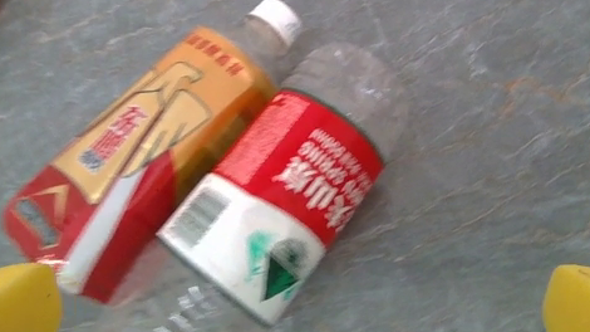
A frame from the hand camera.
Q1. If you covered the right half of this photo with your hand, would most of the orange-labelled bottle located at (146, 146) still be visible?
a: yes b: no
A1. a

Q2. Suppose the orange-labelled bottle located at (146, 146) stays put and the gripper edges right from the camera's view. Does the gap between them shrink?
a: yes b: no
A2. b

